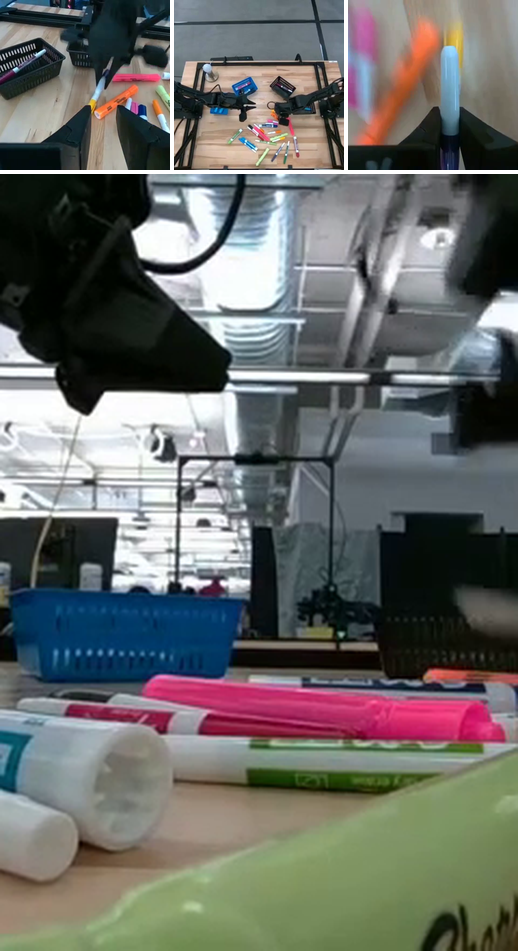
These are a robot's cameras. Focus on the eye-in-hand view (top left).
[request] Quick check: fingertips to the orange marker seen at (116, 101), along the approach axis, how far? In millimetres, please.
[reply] 184 mm along the approach axis.
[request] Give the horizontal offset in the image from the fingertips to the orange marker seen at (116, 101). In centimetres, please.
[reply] Roughly 4.2 cm to the right for the orange marker seen at (116, 101).
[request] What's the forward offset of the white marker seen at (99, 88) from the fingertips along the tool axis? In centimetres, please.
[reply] About 19.3 cm.
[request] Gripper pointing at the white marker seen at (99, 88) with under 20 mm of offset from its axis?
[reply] No
